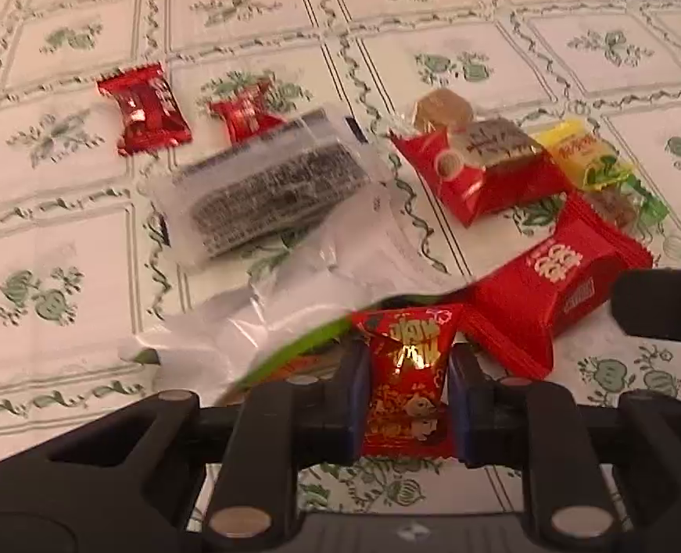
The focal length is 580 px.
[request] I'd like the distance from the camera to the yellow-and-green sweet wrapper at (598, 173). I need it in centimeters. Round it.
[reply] 22 cm
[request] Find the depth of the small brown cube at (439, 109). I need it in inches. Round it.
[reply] 10 in
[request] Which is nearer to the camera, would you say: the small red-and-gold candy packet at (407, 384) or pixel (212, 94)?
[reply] the small red-and-gold candy packet at (407, 384)
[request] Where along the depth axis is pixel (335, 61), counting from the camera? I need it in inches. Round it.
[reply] 11 in
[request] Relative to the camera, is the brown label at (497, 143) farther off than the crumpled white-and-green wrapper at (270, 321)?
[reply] yes
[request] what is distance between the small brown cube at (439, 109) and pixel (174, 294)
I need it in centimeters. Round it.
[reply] 13 cm
